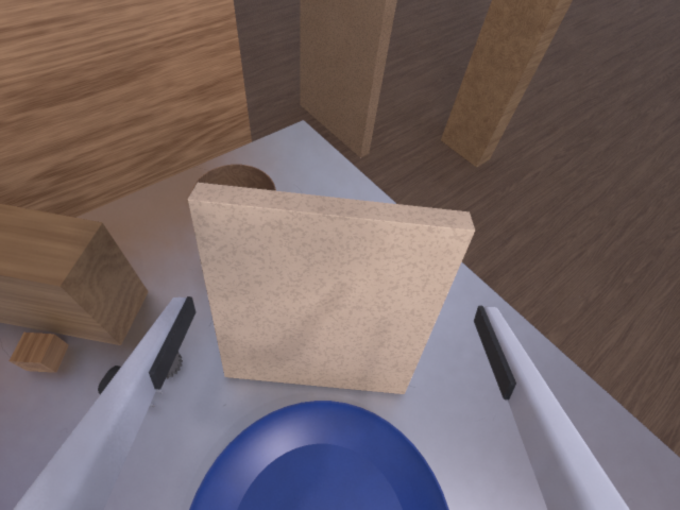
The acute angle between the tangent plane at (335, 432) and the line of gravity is 61 deg.
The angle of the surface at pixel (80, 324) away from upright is 0 deg.
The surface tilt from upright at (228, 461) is 50 deg.
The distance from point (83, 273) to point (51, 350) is 10.5 centimeters.
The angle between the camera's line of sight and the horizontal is 55 deg.
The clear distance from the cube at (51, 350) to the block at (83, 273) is 0.9 centimeters.
